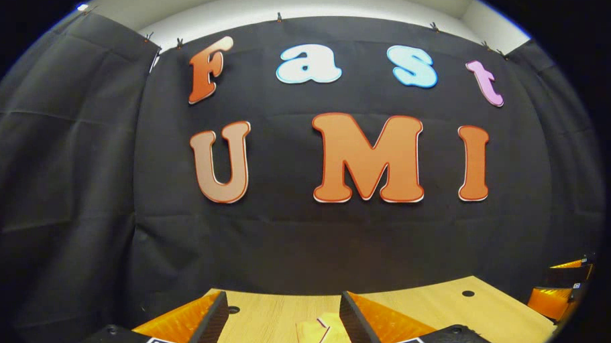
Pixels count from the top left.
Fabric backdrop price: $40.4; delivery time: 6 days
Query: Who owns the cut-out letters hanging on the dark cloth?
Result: The photo can't show who owns the letters, so I can't tell.
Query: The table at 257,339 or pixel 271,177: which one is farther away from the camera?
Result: Pixel 271,177
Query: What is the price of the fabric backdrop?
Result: The fabric backdrop costs $40.4.
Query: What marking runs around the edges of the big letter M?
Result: A pale outline
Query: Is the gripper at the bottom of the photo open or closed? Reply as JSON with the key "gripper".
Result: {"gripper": "open"}
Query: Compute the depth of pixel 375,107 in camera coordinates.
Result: Around 67.9 centimeters
